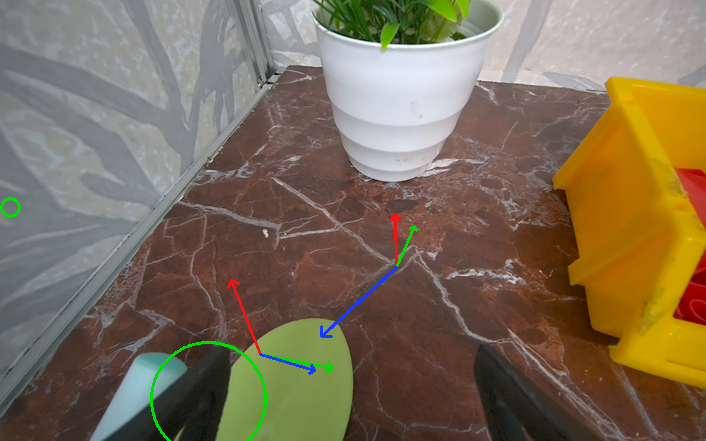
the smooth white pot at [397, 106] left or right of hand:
right
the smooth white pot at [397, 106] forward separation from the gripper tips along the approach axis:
117 millimetres
